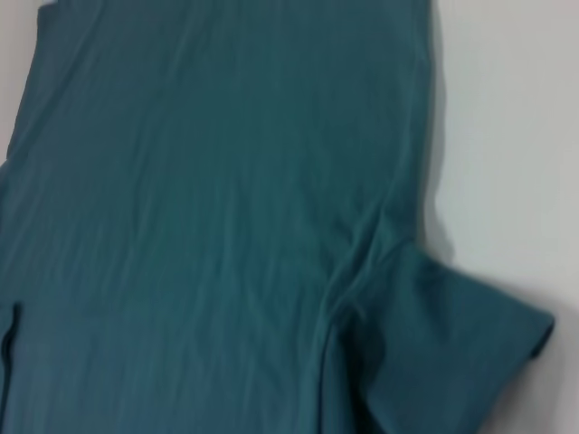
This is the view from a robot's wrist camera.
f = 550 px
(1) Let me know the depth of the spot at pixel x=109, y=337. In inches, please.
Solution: 15.8 in
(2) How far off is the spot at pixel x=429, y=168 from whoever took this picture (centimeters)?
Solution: 29.4 cm
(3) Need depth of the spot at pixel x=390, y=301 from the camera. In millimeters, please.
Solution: 268 mm
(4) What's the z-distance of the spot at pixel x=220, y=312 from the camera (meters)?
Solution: 0.341 m
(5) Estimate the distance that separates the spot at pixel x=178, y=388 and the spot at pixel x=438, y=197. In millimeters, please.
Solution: 194 mm
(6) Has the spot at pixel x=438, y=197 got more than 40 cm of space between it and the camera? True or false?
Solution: false
